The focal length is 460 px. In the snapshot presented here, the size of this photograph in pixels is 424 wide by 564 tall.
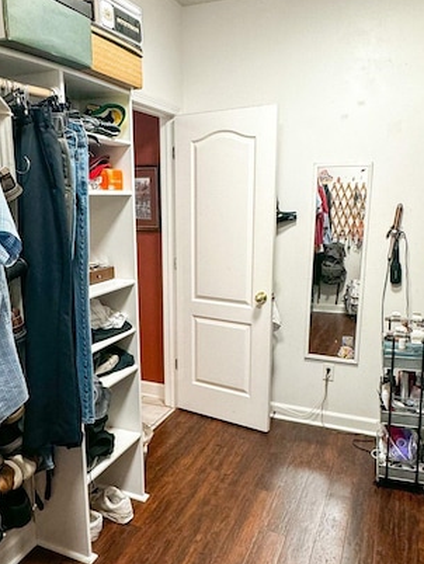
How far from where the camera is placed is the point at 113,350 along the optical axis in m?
2.15

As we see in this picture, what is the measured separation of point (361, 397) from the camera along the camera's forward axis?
308cm

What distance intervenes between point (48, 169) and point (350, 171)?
2038 millimetres

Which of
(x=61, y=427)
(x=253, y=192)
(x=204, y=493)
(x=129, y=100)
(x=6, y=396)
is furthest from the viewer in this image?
(x=253, y=192)

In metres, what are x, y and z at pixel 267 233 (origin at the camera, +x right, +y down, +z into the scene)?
(0.33, -0.28, 2.88)

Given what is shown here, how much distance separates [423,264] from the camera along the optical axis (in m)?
2.86

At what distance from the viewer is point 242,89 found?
122 inches

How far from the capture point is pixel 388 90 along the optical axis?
2.81 metres

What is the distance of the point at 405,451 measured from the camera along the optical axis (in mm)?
2540

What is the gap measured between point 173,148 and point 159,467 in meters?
2.04

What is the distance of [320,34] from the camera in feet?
9.43

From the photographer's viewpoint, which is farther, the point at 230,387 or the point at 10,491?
the point at 230,387

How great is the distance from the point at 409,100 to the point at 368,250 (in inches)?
34.8

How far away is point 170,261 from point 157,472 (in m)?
1.41

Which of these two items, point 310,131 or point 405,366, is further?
point 310,131

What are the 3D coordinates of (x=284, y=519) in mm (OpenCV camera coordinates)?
(344, 1162, 2205)

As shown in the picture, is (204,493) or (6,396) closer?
(6,396)

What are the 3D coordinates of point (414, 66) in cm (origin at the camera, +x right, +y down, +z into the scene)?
(114, -121, 274)

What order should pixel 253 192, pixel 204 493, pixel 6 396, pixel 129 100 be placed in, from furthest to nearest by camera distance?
pixel 253 192 > pixel 204 493 > pixel 129 100 > pixel 6 396

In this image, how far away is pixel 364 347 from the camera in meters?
3.05

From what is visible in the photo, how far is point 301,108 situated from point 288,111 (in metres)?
0.08

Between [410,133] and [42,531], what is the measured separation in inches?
112

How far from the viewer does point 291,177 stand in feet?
10.1
